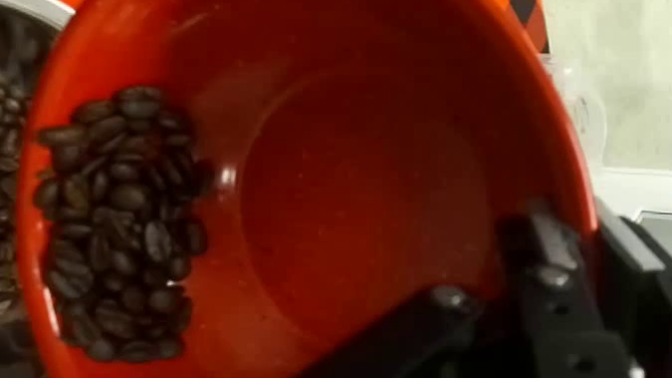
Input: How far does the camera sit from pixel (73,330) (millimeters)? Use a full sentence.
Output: The camera is separated from pixel (73,330) by 203 millimeters.
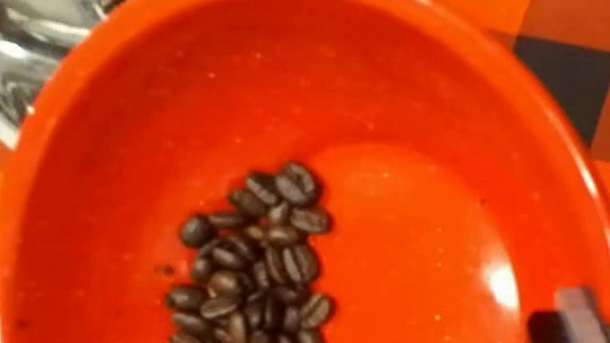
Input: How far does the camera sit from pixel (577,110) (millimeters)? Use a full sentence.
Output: The camera is separated from pixel (577,110) by 300 millimeters.
